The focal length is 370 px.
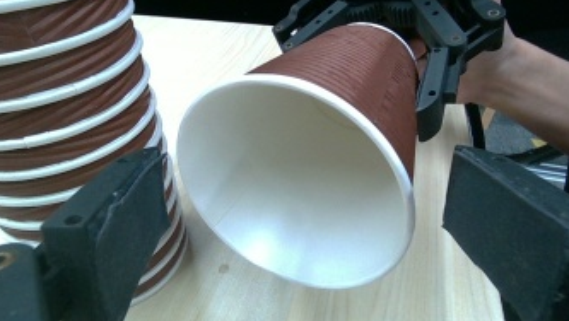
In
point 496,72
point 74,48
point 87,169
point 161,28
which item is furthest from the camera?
point 161,28

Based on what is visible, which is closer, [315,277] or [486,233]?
[486,233]

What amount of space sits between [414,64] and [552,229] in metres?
0.131

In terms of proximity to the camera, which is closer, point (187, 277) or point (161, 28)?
point (187, 277)

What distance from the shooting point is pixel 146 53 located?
46.8 centimetres

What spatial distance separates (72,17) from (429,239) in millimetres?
223

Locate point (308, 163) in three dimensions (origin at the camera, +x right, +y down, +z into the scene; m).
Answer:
(0.010, 0.001, 0.160)

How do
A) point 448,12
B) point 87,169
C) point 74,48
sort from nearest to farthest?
1. point 74,48
2. point 87,169
3. point 448,12

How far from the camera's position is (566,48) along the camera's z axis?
0.333m

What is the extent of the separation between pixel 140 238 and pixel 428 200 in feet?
0.739

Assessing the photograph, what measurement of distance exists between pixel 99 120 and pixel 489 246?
0.132m

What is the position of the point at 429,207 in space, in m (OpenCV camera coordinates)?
(0.099, 0.032, 0.260)

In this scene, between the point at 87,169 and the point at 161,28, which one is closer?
the point at 87,169

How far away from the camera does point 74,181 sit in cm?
14.5

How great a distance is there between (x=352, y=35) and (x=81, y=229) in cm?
12.7

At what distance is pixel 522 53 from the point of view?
25.6cm

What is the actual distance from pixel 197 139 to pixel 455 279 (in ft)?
0.559

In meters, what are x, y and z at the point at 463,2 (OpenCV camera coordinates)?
(0.091, -0.081, 0.189)

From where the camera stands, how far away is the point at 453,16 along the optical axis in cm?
19.5

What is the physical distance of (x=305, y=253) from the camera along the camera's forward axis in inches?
5.84

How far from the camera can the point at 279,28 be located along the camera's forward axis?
0.229 meters

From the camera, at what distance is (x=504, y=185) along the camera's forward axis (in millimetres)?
78

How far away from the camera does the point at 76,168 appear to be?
0.140m
